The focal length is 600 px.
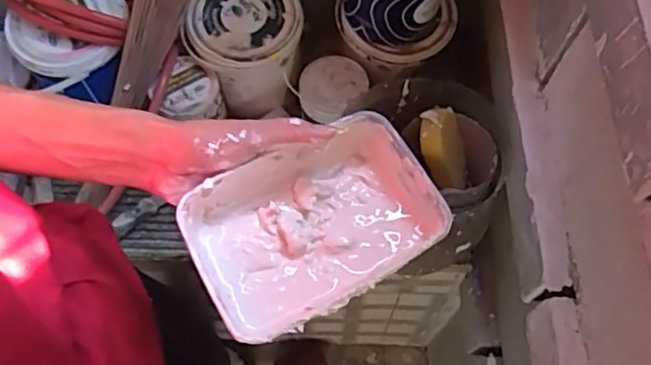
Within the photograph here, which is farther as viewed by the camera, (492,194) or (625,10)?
(492,194)

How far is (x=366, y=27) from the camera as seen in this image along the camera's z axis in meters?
0.901

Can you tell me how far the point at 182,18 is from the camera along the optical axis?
0.916 m

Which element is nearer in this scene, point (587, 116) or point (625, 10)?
point (625, 10)

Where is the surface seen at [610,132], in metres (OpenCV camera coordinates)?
(0.320, -0.057, 0.676)

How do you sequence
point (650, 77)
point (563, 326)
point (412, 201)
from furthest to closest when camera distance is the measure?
point (563, 326)
point (650, 77)
point (412, 201)

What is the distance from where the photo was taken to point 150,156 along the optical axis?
0.416m

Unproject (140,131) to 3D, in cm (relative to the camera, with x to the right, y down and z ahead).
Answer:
(-12.5, -3.5, 41.1)

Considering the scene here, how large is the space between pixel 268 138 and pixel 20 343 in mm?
194

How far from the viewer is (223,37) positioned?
925 millimetres

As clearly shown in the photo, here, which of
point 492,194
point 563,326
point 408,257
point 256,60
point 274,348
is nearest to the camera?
point 408,257

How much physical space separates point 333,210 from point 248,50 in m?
0.530

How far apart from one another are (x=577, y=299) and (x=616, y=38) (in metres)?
0.290

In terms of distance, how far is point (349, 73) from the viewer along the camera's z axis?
3.136ft

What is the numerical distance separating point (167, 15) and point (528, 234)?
0.595m

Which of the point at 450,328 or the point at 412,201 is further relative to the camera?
the point at 450,328

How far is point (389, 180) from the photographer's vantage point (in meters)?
0.458

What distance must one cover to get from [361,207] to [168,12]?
57.6 centimetres

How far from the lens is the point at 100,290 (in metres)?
0.447

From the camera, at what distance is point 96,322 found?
0.428 meters

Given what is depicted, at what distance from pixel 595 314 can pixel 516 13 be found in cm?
44.7

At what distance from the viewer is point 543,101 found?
0.797 metres

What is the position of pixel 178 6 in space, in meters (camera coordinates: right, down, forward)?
(-0.216, -0.259, 0.893)
